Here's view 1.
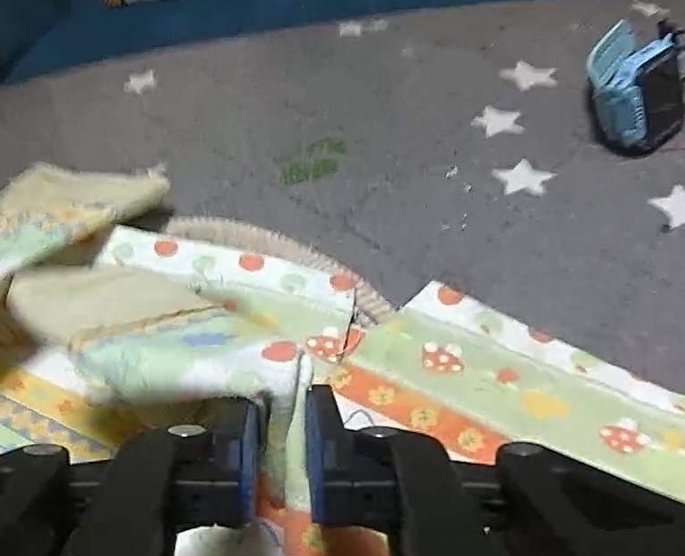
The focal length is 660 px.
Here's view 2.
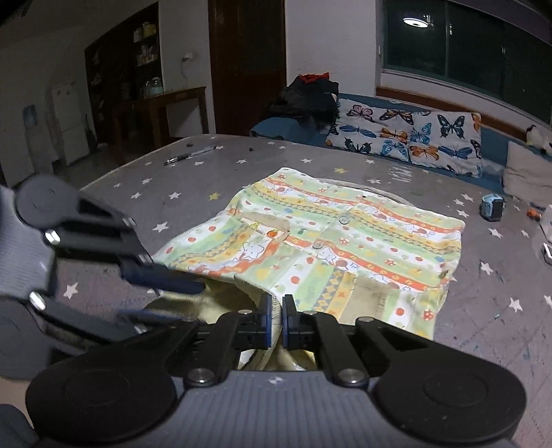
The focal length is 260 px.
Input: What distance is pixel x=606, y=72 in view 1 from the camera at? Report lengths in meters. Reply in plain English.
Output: Estimated at 0.286 metres.
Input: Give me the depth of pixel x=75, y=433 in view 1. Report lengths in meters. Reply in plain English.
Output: Approximately 0.209 metres.
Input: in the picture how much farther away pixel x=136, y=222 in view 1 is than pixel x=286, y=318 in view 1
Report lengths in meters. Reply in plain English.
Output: Just about 0.055 metres.
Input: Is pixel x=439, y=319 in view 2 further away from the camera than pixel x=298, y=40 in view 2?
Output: No.
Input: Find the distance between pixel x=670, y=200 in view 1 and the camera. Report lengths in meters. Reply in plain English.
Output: Estimated at 0.253 metres.
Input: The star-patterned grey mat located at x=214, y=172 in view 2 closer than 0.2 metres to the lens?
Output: No.
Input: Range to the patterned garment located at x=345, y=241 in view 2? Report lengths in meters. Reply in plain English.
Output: 0.306 metres from the camera.
